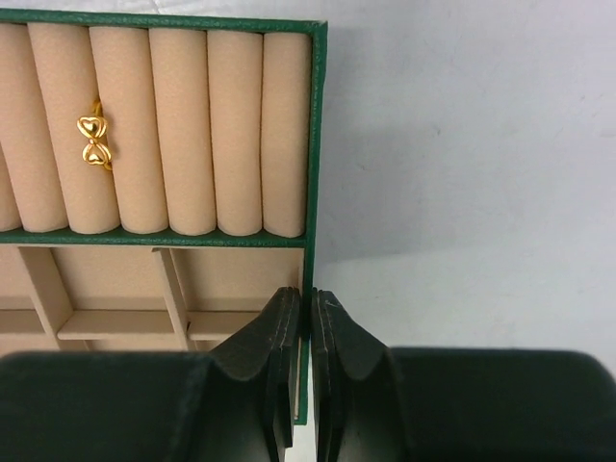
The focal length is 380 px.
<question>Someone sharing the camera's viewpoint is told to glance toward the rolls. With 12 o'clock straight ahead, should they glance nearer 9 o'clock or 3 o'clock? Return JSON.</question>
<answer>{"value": "9 o'clock"}</answer>
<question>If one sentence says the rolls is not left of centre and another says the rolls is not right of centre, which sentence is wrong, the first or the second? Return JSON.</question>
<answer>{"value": "the first"}</answer>
